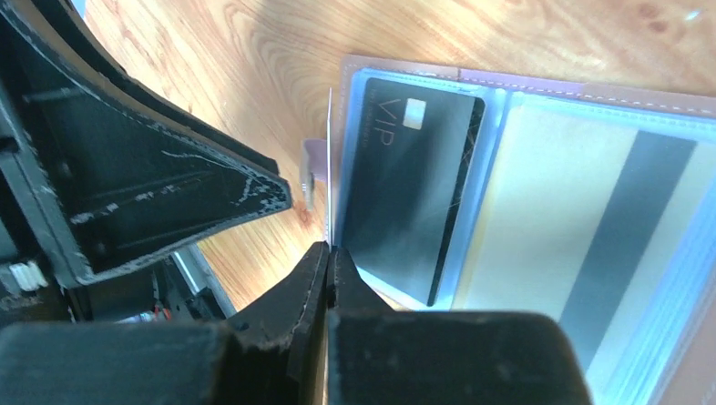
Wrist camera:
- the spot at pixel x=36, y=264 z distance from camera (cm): 12
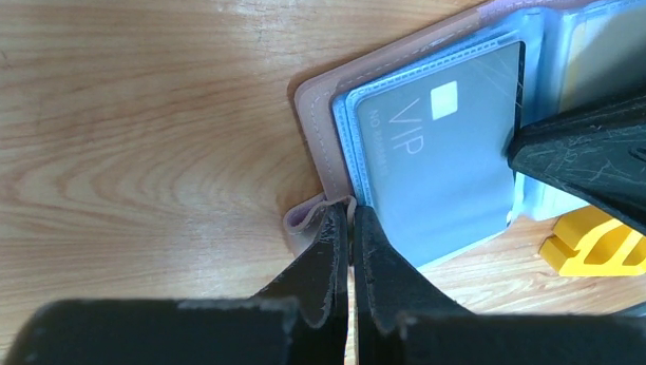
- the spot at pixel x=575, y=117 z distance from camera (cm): 14
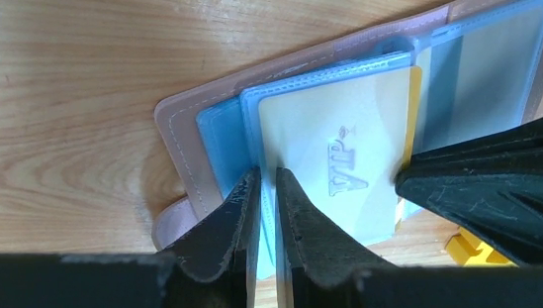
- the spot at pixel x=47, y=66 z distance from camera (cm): 11
